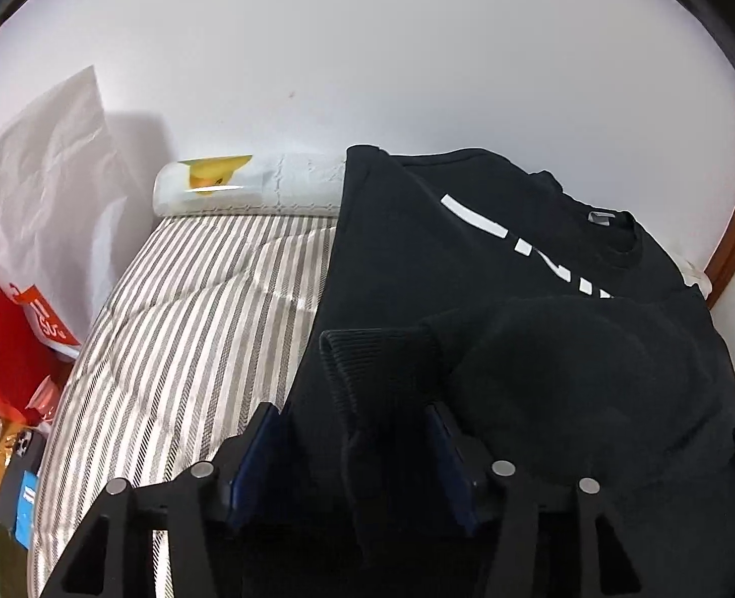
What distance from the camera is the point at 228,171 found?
0.728ft

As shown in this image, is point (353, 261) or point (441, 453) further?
point (353, 261)

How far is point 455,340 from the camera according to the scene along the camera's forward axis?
0.139m

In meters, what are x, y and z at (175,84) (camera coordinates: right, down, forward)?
(-0.174, -0.208, 0.195)

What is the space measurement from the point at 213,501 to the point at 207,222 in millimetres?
229

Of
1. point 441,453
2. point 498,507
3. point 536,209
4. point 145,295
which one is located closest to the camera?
point 498,507

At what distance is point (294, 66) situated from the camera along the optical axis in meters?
0.206

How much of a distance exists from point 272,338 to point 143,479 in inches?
4.01

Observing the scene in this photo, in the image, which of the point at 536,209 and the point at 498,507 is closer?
the point at 498,507

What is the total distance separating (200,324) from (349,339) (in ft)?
0.339

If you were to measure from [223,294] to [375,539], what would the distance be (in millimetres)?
159

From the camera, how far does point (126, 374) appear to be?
0.423 feet

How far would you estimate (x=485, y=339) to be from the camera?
14.0 centimetres

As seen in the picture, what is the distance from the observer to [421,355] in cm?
12.7

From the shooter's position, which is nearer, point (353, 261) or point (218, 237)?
point (353, 261)

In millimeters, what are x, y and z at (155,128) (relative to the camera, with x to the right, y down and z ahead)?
(-208, -177, 220)

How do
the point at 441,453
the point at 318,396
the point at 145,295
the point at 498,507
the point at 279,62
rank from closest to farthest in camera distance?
the point at 498,507, the point at 441,453, the point at 318,396, the point at 145,295, the point at 279,62

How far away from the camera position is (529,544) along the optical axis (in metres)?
0.042

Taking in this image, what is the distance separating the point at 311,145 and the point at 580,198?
0.300 metres

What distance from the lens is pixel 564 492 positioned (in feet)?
0.196

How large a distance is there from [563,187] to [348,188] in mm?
247

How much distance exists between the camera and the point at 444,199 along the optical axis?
219 millimetres

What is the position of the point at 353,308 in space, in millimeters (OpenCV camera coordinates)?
(-7, 5, 150)
